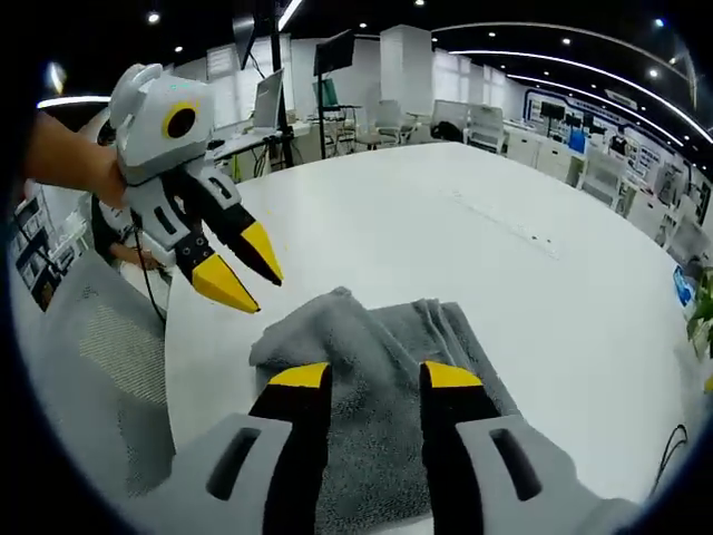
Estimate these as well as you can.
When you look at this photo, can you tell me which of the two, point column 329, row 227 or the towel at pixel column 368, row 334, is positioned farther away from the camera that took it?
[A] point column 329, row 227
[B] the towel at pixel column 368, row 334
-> [A]
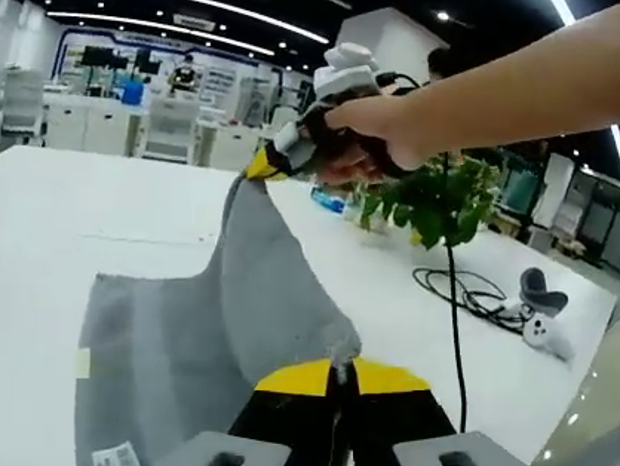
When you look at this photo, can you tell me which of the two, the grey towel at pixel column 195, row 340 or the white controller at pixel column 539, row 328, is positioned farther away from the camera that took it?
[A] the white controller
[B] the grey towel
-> [A]
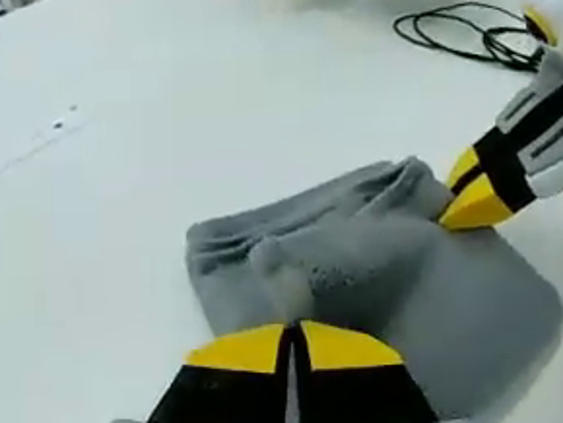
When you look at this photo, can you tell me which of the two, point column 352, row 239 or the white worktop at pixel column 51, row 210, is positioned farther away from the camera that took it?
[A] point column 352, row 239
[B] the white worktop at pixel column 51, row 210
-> [B]
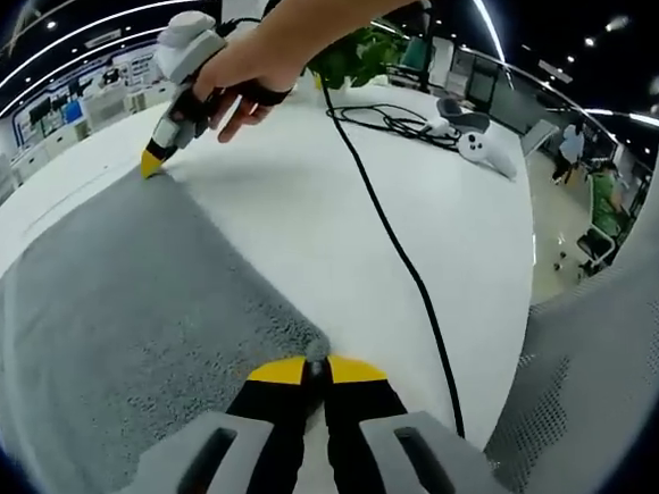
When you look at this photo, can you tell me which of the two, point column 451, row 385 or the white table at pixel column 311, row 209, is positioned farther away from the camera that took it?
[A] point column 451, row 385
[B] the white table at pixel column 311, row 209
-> [B]
